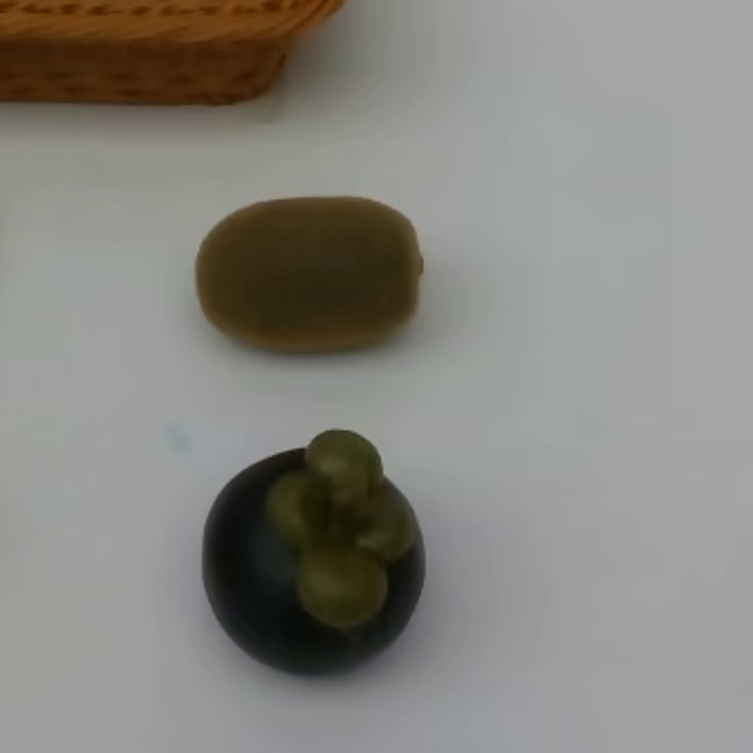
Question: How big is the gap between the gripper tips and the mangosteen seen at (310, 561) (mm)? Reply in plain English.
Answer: It's 250 mm.

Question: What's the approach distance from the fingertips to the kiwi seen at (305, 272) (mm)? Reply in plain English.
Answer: Close to 313 mm.

